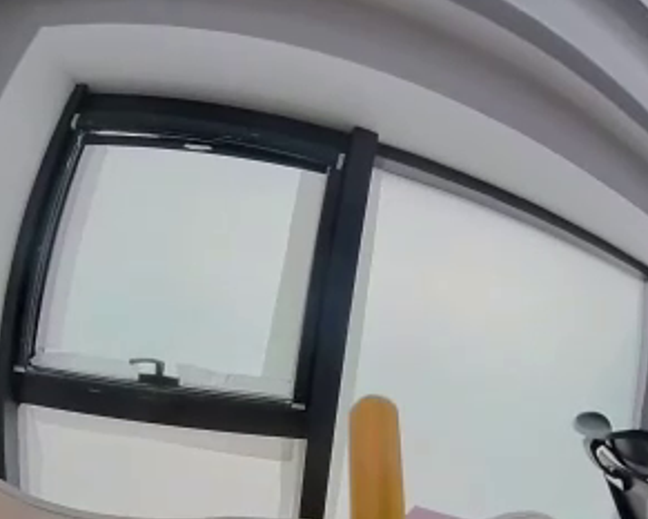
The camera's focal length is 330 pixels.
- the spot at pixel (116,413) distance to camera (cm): 80.0
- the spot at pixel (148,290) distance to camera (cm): 95.0
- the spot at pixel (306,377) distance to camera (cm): 88.1
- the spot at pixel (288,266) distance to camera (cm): 102.2
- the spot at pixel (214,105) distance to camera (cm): 106.5
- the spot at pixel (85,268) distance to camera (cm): 94.0
